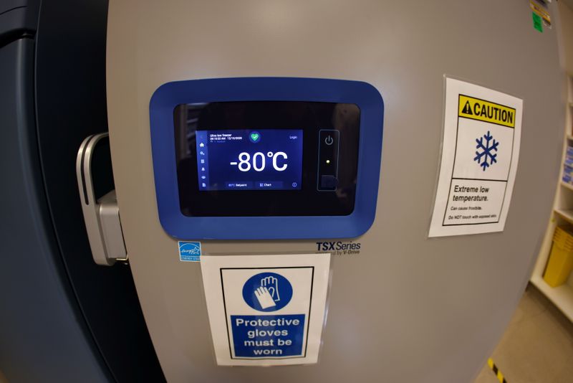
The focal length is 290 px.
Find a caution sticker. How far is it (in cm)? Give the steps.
Location: (475, 160)
Edges: (467, 233), (485, 88)
Apparent size = √((485 − 467)² + (233 − 88)²) = 146 px
Real size ≈ 19.1 cm
Distance = focal length × real size / apparent size = 290 × 19.1 / 146 = 37.9 cm
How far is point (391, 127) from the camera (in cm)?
35.1
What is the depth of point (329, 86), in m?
0.340
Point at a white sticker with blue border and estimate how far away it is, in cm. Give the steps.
Location: (266, 308)
Edges: (207, 309), (324, 306)
Apparent size = √((324 − 207)² + (309 − 306)²) = 117 px
Real size ≈ 16.3 cm
Distance = focal length × real size / apparent size = 290 × 16.3 / 117 = 40.4 cm
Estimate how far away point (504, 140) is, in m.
0.397
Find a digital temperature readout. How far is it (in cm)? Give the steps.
Location: (249, 159)
Edges: (197, 160), (301, 159)
Apparent size = √((301 − 197)² + (160 − 159)²) = 104 px
Real size ≈ 12.5 cm
Distance = focal length × real size / apparent size = 290 × 12.5 / 104 = 34.9 cm
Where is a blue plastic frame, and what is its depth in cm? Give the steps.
Location: (265, 92)
Edges: (153, 159), (381, 155)
Apparent size = √((381 − 153)² + (159 − 155)²) = 228 px
Real size ≈ 27.3 cm
Distance = focal length × real size / apparent size = 290 × 27.3 / 228 = 34.7 cm
